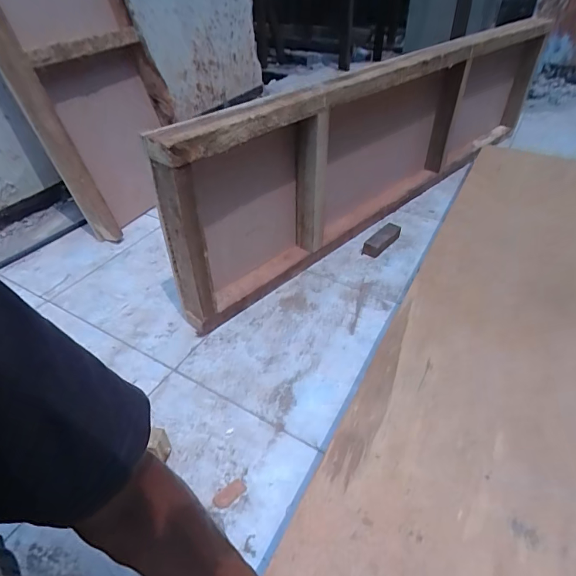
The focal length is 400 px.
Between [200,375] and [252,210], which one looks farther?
[252,210]

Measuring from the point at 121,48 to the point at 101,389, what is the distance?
1.220m

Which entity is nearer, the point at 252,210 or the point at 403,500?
the point at 403,500

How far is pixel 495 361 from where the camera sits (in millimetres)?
682

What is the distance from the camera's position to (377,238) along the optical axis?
1.029 meters

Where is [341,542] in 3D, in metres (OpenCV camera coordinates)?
(0.066, 0.314, 0.490)

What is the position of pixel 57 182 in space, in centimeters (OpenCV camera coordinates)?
(-73.8, -34.0, 127.3)

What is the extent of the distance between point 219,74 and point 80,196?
45.55 inches

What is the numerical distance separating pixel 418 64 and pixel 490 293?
0.571 meters

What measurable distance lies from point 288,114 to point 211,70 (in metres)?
1.406

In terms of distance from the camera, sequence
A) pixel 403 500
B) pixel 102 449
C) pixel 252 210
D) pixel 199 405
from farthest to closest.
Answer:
pixel 252 210
pixel 199 405
pixel 403 500
pixel 102 449

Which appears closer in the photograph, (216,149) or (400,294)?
(216,149)

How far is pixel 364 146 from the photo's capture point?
0.981 m

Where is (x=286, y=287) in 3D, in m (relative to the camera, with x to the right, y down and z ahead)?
(-0.004, -0.002, 0.953)

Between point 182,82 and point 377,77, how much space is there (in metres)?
1.164

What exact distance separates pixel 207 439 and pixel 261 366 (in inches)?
6.79

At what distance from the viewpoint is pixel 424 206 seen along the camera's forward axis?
4.054 feet

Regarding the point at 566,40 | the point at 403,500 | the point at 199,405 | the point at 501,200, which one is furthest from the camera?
the point at 566,40

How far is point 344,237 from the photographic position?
1.086 meters

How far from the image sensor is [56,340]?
230 millimetres

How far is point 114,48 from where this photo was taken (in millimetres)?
1130

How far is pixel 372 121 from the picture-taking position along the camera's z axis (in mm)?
936

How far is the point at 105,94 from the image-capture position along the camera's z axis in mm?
1039
